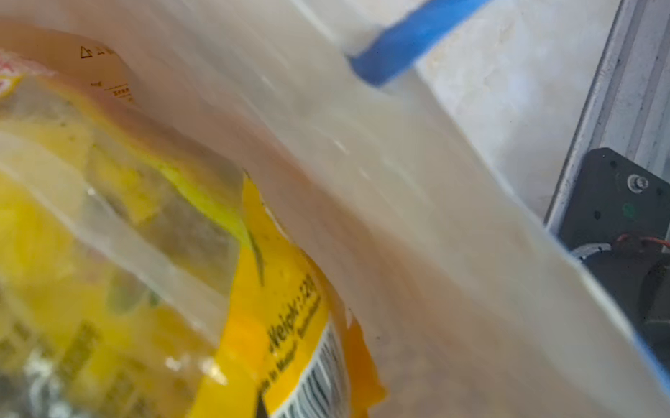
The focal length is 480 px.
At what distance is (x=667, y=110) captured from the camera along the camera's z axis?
449 mm

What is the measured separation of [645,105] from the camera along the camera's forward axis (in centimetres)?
44.3

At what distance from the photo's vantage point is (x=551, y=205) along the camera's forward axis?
413mm

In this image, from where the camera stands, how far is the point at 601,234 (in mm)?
412

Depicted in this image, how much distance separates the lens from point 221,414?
75 mm

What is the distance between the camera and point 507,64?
1.328 feet

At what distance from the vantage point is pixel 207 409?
7.4 centimetres

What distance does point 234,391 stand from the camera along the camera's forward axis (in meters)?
0.077

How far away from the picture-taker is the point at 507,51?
0.405m
